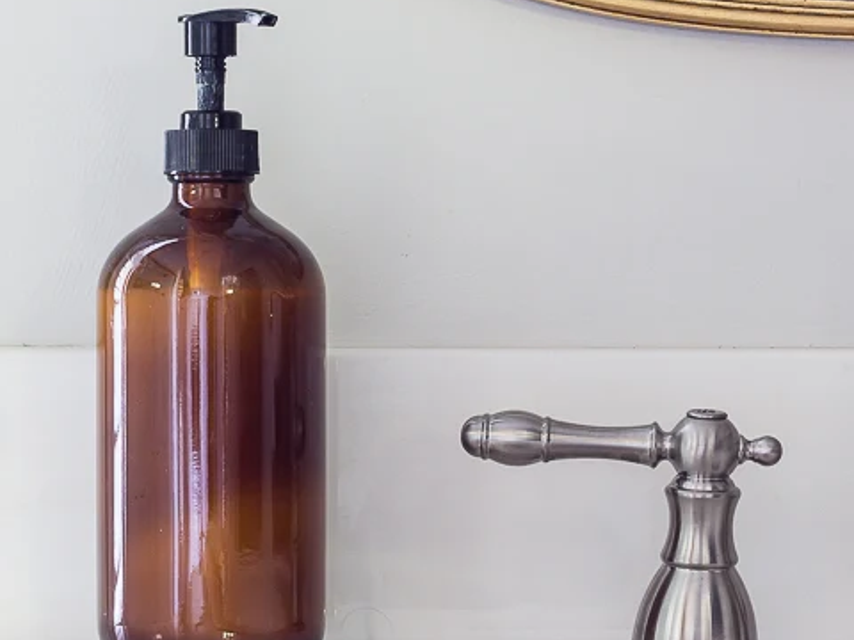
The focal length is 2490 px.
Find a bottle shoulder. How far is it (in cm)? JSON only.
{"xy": [212, 253], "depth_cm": 81.3}
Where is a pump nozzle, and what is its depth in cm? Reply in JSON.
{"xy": [210, 114], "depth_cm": 81.6}
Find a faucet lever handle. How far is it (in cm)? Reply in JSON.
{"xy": [620, 441], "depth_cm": 80.8}
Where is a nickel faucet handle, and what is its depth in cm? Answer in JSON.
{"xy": [692, 555], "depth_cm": 80.9}
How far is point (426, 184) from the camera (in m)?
0.900
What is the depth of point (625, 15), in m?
0.896
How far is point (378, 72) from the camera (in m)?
0.899
